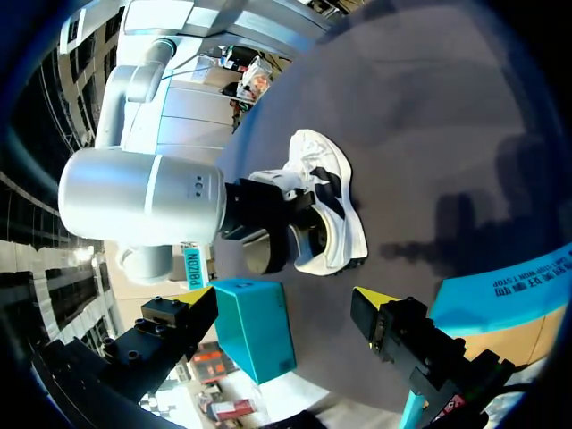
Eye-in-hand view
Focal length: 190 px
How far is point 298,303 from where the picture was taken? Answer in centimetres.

45.4 cm

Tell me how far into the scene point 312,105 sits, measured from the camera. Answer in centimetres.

39.5 cm

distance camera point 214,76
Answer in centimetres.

224.3 cm

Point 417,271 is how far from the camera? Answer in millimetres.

228 mm

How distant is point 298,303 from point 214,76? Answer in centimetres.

329.2 cm

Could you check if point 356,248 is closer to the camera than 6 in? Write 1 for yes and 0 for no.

0

